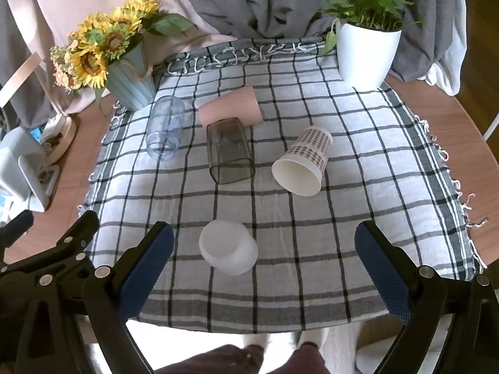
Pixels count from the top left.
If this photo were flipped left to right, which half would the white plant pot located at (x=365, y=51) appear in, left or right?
Left.
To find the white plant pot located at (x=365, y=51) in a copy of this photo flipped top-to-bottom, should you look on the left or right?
Right.
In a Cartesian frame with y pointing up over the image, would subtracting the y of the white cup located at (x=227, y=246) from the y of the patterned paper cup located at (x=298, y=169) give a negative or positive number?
Positive.
